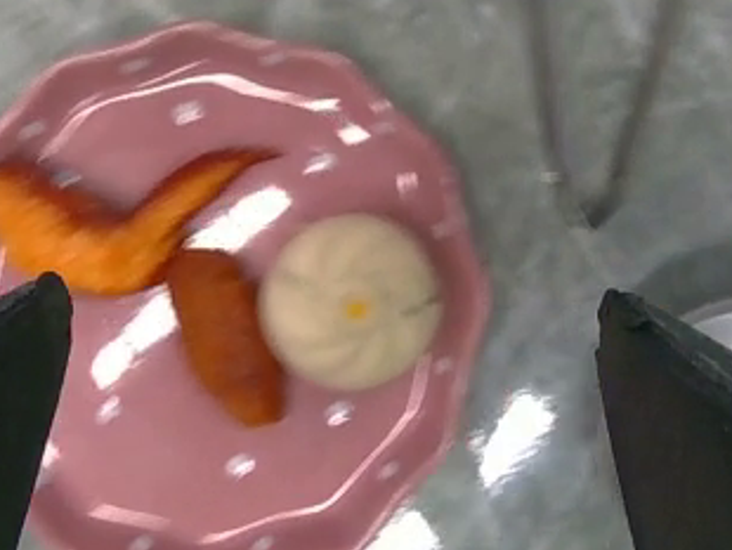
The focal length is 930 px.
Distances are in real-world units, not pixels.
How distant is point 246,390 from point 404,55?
132 mm

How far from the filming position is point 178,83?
32.6cm

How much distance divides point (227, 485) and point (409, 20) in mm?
181

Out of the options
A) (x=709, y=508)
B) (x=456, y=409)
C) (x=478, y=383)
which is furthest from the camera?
(x=478, y=383)

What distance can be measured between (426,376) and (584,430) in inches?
2.48

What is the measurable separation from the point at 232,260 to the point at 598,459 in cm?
15.1

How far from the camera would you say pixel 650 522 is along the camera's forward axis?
0.411 ft

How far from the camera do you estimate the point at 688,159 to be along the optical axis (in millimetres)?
333

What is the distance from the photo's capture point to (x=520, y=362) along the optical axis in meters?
0.341

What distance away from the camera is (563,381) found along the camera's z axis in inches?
13.43

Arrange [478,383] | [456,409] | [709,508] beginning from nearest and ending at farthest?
[709,508] < [456,409] < [478,383]

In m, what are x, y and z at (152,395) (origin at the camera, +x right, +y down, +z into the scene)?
(-0.077, 0.043, 0.337)

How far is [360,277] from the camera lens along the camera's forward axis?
0.298 metres

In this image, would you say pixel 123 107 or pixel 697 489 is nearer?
pixel 697 489

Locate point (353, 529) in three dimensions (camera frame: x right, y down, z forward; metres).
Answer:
(-0.005, 0.088, 0.328)

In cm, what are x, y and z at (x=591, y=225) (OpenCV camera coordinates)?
(8.2, -1.8, 33.6)

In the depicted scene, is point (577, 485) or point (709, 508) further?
point (577, 485)

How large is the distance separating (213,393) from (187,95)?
0.345ft

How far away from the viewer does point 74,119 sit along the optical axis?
0.328m

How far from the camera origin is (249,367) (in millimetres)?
320

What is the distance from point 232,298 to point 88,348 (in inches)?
2.35

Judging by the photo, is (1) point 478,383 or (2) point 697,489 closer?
(2) point 697,489

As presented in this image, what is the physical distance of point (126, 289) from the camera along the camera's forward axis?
0.321m
